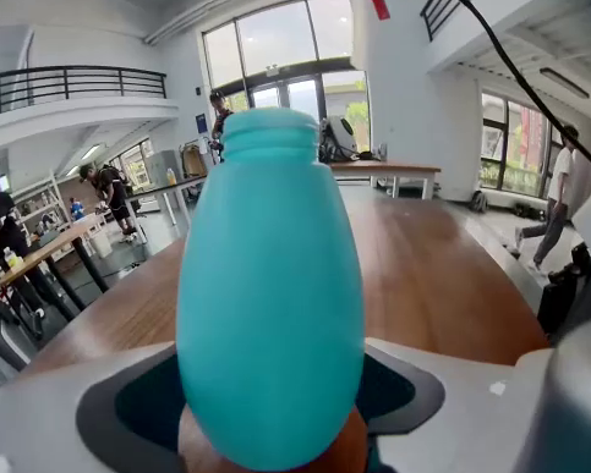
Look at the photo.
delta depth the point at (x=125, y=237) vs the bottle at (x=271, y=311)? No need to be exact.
around 2.3 m
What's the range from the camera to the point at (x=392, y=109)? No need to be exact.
around 2.8 m
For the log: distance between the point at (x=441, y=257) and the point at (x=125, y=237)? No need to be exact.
around 3.6 m
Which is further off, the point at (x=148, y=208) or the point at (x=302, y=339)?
the point at (x=148, y=208)
